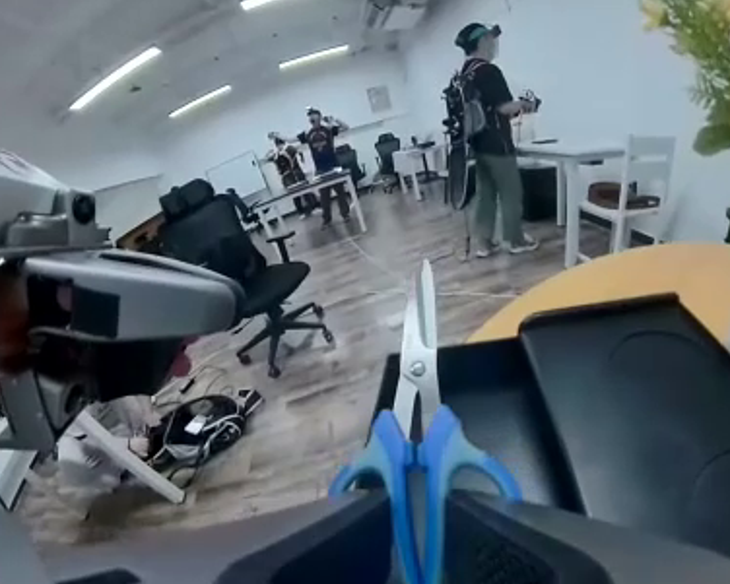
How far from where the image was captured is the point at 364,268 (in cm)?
268.5

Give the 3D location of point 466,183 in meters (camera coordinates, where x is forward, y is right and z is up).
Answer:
(1.793, 0.628, 0.715)

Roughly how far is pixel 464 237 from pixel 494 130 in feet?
3.71

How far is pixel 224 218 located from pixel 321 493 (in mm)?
1677

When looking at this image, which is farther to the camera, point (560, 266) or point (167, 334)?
point (560, 266)

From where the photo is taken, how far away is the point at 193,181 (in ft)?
5.76

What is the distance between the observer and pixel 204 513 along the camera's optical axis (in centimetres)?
98.8

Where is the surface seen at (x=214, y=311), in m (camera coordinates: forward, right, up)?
(0.145, -0.076, -0.008)

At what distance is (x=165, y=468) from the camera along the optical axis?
1.27 metres

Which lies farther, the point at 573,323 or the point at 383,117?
the point at 383,117

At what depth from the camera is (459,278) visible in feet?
6.53

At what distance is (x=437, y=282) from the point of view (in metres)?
2.04

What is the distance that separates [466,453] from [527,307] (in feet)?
0.93

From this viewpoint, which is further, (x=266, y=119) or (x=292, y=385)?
(x=266, y=119)

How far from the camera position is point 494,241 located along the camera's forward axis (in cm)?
221.2

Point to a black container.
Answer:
(507, 404)

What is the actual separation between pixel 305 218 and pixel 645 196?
5.49 meters

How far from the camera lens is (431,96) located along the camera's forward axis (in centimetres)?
453.2
